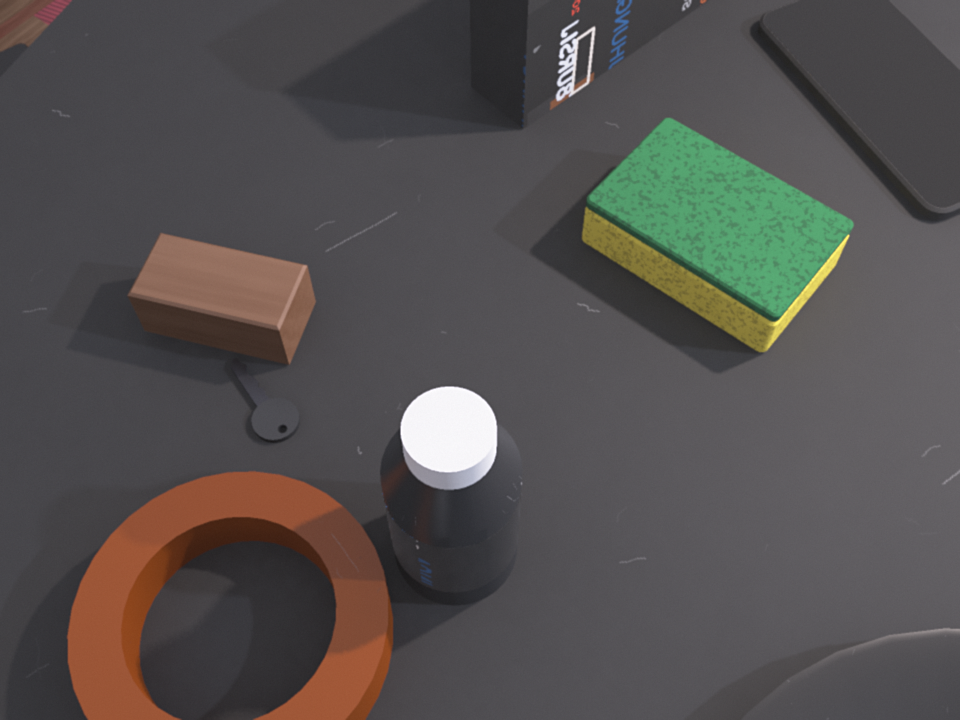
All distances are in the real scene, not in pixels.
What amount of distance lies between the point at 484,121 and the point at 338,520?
229 millimetres

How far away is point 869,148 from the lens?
52.8 cm

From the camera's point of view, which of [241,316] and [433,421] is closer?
[433,421]

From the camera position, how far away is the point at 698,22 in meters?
0.582

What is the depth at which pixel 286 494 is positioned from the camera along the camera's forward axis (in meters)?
0.417

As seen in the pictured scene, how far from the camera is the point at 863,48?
56.0 centimetres

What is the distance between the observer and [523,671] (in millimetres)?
407

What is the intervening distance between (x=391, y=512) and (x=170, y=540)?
0.094 m

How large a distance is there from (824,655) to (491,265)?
8.48 inches

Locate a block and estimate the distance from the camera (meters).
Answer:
(223, 298), 0.457 meters

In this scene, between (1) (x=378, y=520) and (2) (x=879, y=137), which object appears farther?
(2) (x=879, y=137)

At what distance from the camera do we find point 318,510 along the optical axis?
414mm

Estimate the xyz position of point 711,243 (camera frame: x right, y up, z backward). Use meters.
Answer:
(0.098, 0.049, -0.469)

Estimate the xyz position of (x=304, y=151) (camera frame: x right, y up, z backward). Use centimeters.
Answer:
(-8.5, 10.1, -53.7)

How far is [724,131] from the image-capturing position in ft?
1.779

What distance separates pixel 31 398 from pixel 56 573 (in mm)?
81

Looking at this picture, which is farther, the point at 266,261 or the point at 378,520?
the point at 266,261

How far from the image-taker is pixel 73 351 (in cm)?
47.9
